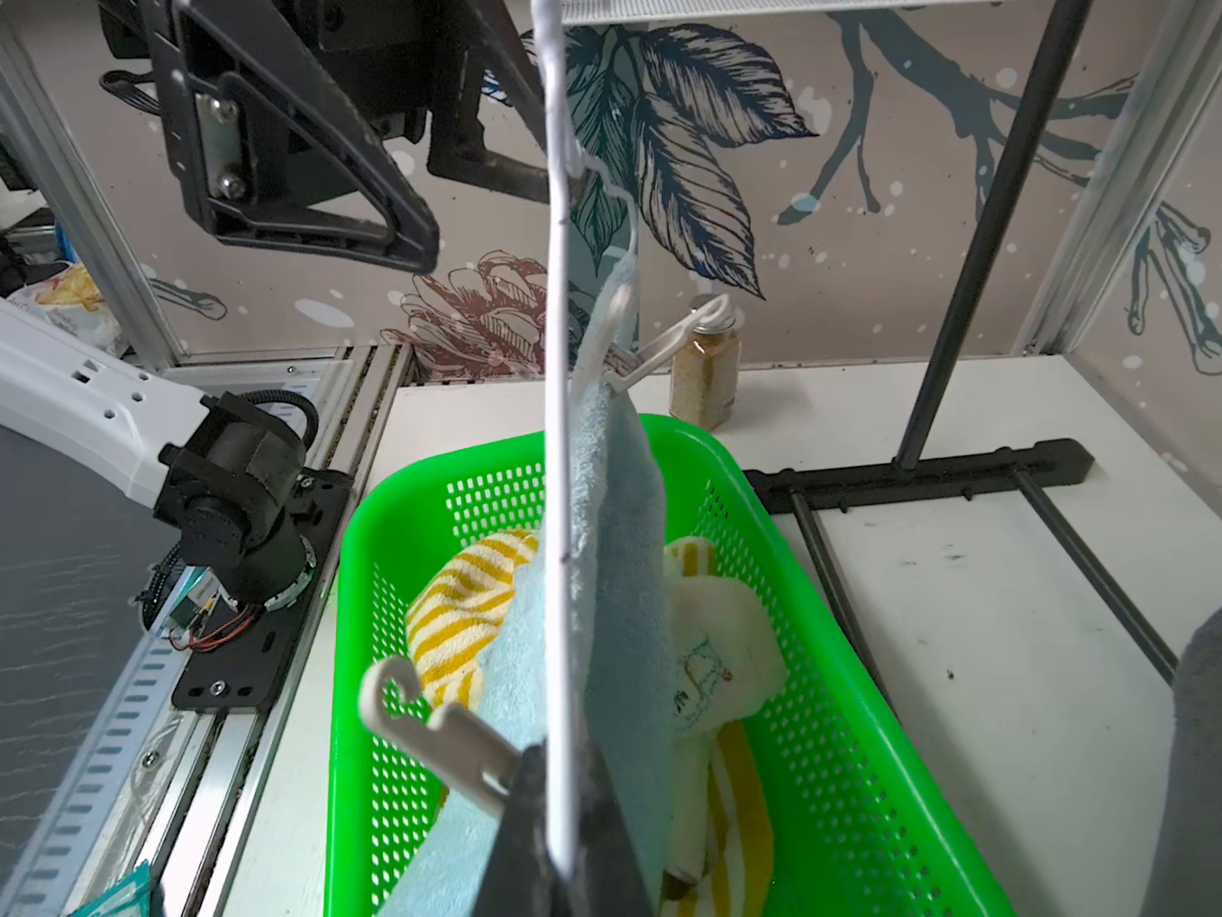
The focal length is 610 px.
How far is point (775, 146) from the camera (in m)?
0.587
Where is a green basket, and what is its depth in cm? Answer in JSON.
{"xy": [886, 895], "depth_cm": 28.2}
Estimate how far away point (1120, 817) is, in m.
0.340
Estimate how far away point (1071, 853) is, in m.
0.330
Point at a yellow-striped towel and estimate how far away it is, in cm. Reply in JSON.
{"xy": [453, 621], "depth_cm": 36.2}
